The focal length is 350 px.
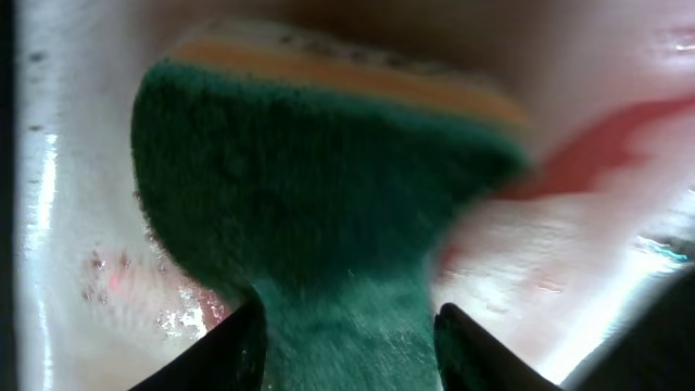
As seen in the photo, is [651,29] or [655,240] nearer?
[651,29]

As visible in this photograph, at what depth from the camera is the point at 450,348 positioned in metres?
0.083

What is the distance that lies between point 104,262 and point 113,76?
5.4 centimetres

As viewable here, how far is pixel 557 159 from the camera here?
9.9cm

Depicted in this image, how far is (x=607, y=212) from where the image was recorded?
11.1 centimetres

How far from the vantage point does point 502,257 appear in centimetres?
11.5

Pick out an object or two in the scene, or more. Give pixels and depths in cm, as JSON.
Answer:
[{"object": "sponge", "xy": [327, 185], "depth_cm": 6.8}]

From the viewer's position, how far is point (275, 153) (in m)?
0.066

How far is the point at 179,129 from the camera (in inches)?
2.59

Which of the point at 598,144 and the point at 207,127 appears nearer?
the point at 207,127

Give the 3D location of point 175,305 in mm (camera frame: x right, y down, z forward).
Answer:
(-55, 34, 110)

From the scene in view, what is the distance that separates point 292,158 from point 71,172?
6.4 centimetres

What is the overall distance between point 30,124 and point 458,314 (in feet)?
0.365

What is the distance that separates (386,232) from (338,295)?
1.9cm

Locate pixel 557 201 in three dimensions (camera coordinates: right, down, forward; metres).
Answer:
(0.063, 0.002, 0.107)

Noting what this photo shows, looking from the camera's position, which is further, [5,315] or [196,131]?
[5,315]

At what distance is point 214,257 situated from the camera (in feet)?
0.256

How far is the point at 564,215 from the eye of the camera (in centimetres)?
11.0
